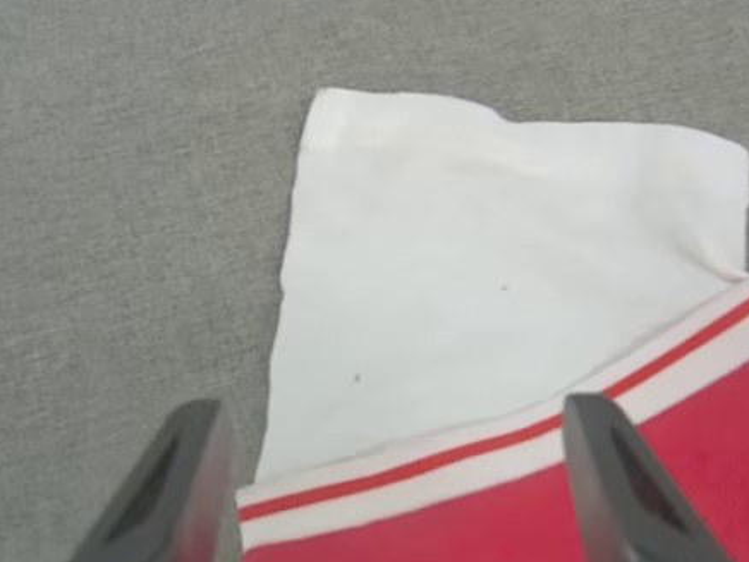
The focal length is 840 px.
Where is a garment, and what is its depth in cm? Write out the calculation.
Location: (505, 246)
Endpoints: (283, 279), (665, 322)
Span in the image = √((665 - 283)² + (322 - 279)²) = 384 px
Actual span ≈ 10.9 cm
Distance = focal length × actual span / span in the image = 840 × 10.9 / 384 = 23.8 cm
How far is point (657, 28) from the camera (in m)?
0.274
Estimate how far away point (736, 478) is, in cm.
22.7
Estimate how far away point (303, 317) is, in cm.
23.9
